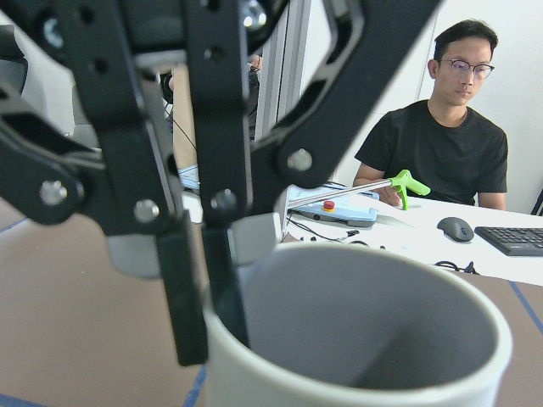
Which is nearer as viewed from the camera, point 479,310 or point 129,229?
point 129,229

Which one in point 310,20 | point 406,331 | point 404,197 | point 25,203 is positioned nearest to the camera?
point 25,203

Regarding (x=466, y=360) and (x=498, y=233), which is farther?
(x=498, y=233)

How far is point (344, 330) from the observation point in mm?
148

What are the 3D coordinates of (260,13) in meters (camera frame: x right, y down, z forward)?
(-0.003, -0.041, 0.084)

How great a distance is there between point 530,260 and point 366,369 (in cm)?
98.9

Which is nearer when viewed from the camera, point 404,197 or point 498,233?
point 498,233

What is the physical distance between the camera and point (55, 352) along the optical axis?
0.394 meters

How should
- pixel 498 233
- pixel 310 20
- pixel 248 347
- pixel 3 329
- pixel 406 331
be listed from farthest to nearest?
pixel 498 233 > pixel 310 20 > pixel 3 329 > pixel 406 331 > pixel 248 347

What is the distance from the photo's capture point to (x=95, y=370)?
1.243ft

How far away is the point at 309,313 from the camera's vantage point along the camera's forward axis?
14.8cm

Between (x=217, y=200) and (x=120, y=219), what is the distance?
0.072ft

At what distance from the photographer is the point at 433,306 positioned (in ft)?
0.413

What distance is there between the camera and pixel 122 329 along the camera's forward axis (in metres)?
0.436

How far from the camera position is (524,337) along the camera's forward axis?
49.6cm

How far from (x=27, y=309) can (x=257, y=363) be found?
0.470 meters

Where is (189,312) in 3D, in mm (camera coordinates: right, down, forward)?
(-20, 27, 94)

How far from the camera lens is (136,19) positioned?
7.7cm

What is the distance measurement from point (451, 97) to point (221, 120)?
1420 millimetres

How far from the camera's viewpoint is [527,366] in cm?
44.7

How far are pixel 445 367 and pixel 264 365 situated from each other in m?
0.068

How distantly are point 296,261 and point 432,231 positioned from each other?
39.18 inches

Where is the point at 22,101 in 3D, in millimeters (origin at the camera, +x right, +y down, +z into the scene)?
(-56, -23, 88)
